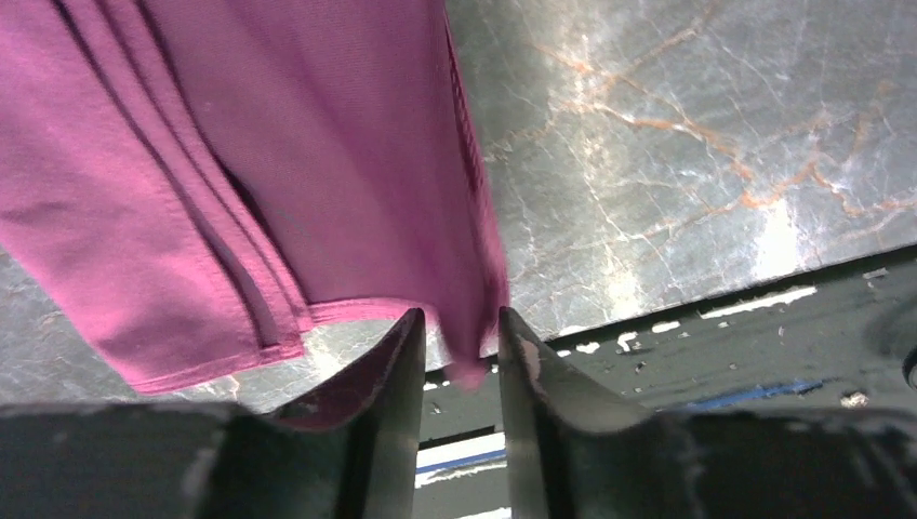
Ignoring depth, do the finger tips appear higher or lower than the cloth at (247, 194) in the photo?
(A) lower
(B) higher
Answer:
A
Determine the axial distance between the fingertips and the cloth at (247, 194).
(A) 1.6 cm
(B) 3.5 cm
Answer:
B
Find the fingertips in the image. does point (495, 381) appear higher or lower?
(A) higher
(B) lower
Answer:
B
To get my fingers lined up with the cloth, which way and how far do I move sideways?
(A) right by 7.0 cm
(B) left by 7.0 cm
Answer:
B
